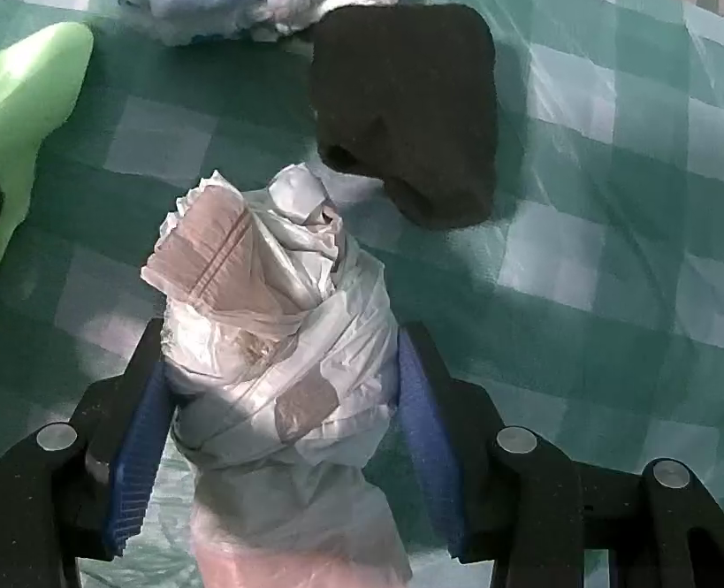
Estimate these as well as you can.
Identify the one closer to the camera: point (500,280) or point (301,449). point (301,449)
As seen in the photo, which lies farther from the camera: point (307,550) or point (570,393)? point (570,393)
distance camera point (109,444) 0.077 m
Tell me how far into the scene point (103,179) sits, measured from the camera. 0.170 m
